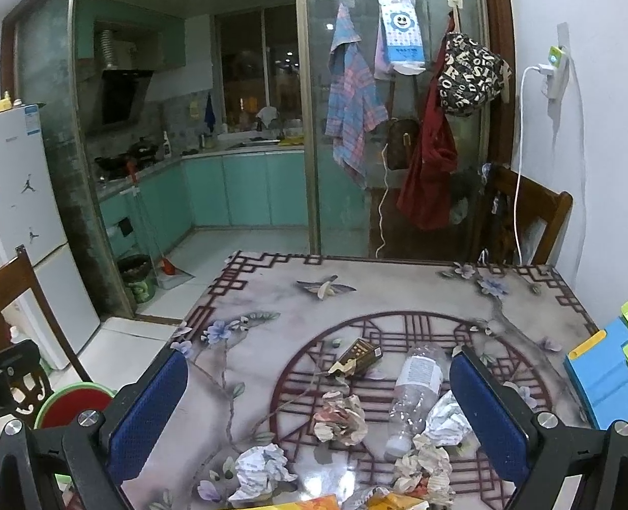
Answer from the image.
**Question:** At which pixel can you see the patterned table, and how far away, in m?
**Answer:** column 355, row 307, 0.61 meters

**Question:** What is the depth value of the small brown carton? Reply in plain English.
**Answer:** I'd say 0.47 meters.

**Question:** From this vantage point, how far off is pixel column 63, row 151? Reply in plain English.
**Answer:** Maybe 1.27 meters.

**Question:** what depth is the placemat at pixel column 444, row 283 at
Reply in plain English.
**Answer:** I don't see any placemat in this image.

